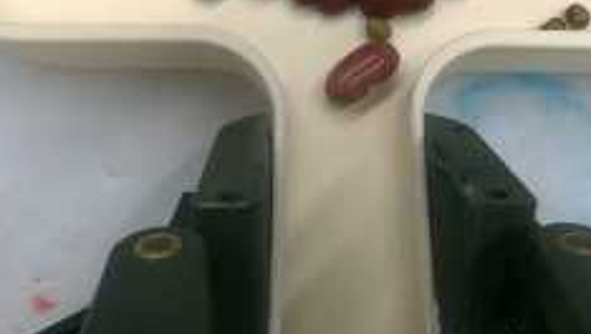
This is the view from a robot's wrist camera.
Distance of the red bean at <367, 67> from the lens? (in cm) It's roughly 10.1 cm from the lens.
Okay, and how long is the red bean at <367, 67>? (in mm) I make the red bean at <367, 67> about 15 mm.
